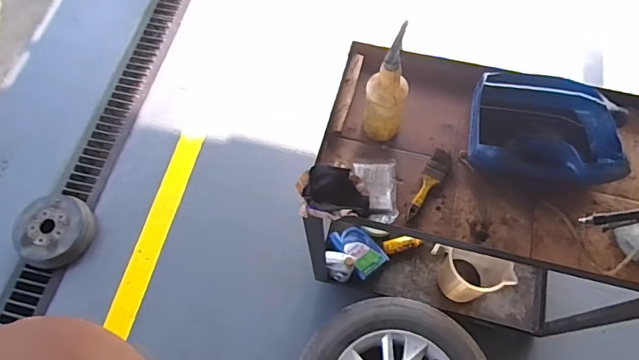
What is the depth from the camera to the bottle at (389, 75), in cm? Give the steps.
Opposite edges: (405, 20), (393, 138)
Physical span across the line of sight ≈ 24.2 cm
Apparent span = √((405 − 393)² + (138 − 20)²) = 119 px
Focal length ≈ 460 px
Distance from the camera = focal length × physical span / apparent span = 460 × 24.2 / 119 = 93.5 cm
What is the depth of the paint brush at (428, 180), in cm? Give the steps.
Opposite edges: (450, 154), (406, 219)
Physical span across the line of sight ≈ 17.1 cm
Apparent span = √((450 − 406)² + (219 − 154)²) = 78 px
Distance from the camera = focal length × physical span / apparent span = 460 × 17.1 / 78 = 100.8 cm
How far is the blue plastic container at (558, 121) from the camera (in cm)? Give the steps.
Opposite edges: (467, 144), (629, 161)
Physical span across the line of sight ≈ 34.8 cm
Apparent span = √((629 − 467)² + (161 − 144)²) = 163 px
Distance from the camera = focal length × physical span / apparent span = 460 × 34.8 / 163 = 98.2 cm
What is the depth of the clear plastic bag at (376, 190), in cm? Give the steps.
Opposite edges: (376, 161), (376, 221)
Physical span across the line of sight ≈ 13.0 cm
Apparent span = 221 − 161 = 60 px
Distance from the camera = focal length × physical span / apparent span = 460 × 13.0 / 60 = 99.7 cm
